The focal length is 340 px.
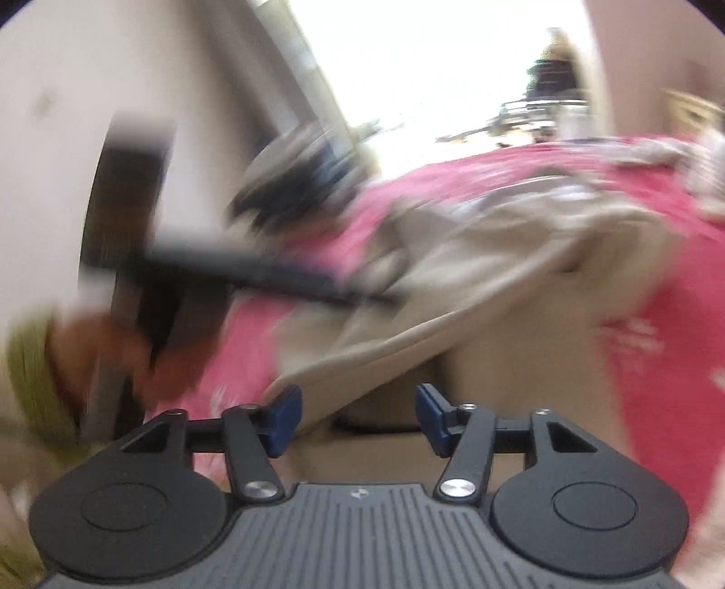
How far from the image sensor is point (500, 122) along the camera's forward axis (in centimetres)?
184.2

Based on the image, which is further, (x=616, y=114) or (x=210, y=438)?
(x=616, y=114)

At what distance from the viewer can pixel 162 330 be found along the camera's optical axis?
14.5 cm

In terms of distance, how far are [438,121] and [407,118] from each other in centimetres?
24.8

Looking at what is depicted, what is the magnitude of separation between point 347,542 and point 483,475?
0.03 metres

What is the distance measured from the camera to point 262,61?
130.4 cm

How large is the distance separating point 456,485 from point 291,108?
180.1cm

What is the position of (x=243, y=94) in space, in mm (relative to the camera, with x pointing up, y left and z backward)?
(1163, 646, -1458)

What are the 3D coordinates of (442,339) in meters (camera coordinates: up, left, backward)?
(-0.022, -0.059, -0.244)

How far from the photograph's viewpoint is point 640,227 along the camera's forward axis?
0.786 ft

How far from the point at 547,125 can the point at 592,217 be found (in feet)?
6.31

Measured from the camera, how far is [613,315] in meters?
0.28

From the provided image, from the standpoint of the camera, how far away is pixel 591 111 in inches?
49.14

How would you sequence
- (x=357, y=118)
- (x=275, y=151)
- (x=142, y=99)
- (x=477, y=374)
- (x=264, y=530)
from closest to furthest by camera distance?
(x=264, y=530) < (x=477, y=374) < (x=275, y=151) < (x=142, y=99) < (x=357, y=118)

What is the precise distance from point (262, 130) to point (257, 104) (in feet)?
0.49

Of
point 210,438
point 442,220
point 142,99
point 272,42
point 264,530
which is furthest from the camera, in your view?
point 272,42

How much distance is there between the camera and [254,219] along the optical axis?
757mm

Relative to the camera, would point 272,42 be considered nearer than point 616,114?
No

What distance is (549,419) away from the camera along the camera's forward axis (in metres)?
0.08

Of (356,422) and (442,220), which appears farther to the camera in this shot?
(442,220)

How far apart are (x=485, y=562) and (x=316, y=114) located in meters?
1.82

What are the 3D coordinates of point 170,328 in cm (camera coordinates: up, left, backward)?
(-0.9, 9.4, -14.6)

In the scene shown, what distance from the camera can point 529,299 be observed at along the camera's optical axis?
28.5 cm
